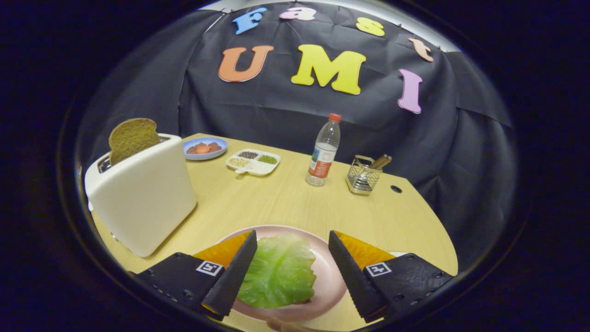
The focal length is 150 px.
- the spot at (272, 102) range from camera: 69.1 cm.
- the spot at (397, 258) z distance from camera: 6.4 cm.
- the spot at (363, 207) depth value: 36.9 cm.
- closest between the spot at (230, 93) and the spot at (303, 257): The spot at (303, 257).
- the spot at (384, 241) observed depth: 24.9 cm.
